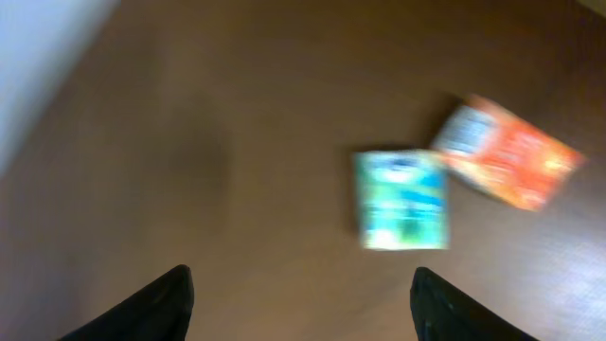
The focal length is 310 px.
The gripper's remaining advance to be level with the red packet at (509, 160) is 5 in.
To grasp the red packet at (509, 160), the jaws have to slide right.
